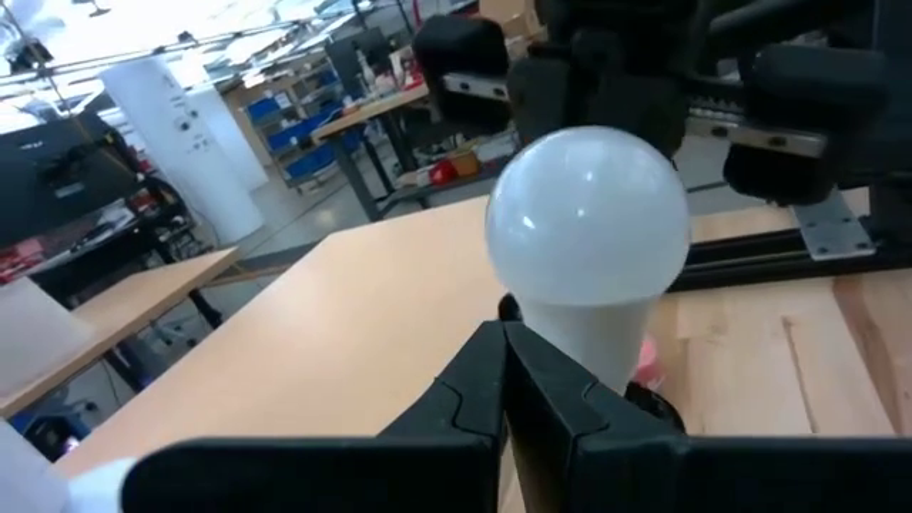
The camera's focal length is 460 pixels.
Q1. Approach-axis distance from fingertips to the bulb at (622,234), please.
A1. 1.4 centimetres

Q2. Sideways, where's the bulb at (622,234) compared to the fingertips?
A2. Right 3.0 centimetres

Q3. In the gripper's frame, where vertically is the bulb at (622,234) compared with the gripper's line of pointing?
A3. Up 2.2 centimetres

